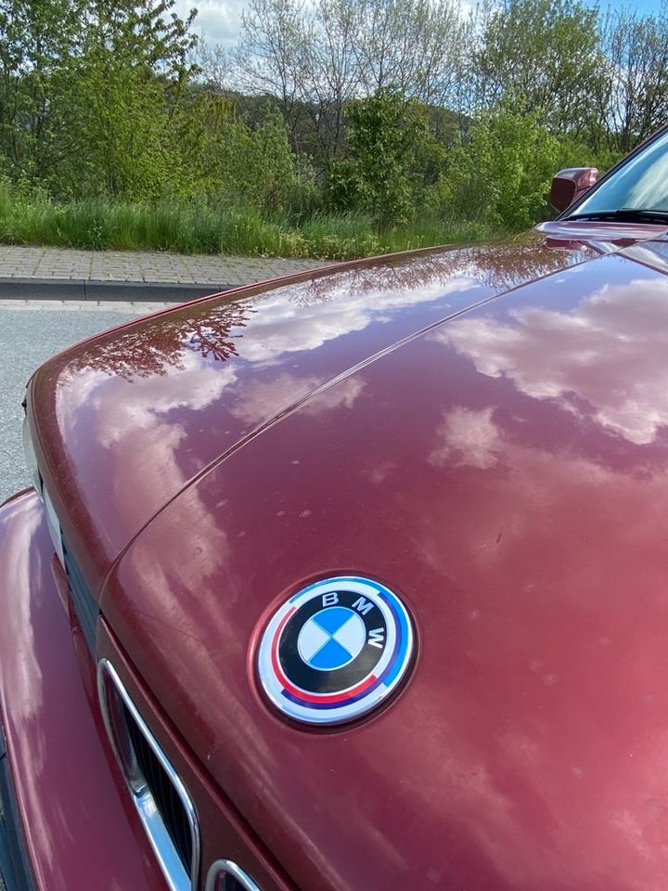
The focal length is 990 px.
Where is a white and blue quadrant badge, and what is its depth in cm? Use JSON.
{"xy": [336, 650], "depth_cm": 49.4}
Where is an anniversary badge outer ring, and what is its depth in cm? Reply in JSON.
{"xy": [359, 690], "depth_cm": 47.9}
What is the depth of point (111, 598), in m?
0.583
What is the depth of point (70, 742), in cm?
64.2
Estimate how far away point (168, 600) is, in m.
0.556
